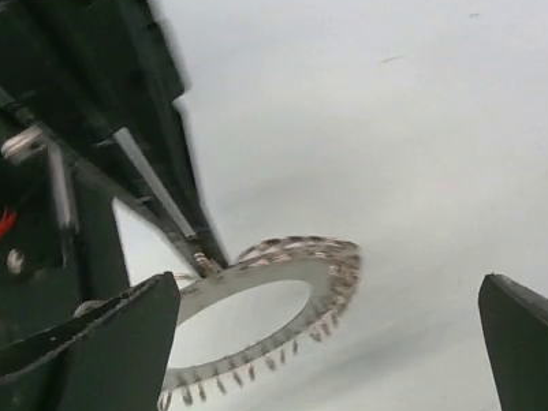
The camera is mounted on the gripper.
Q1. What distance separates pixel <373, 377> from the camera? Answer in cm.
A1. About 39 cm.

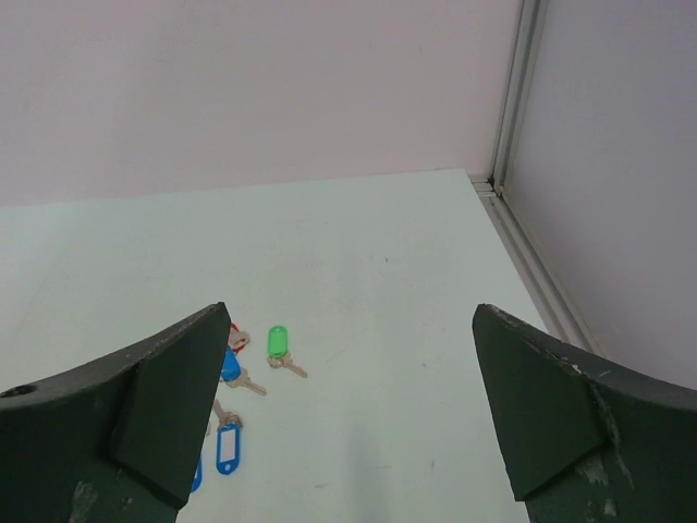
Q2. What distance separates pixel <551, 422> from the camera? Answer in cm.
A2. About 9 cm.

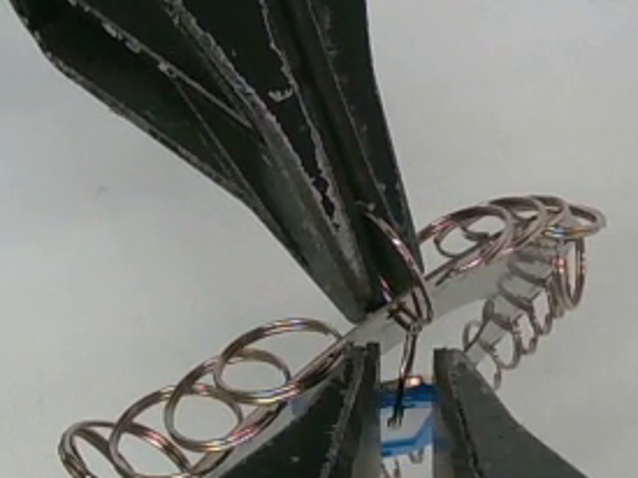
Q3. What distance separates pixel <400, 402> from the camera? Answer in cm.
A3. About 15 cm.

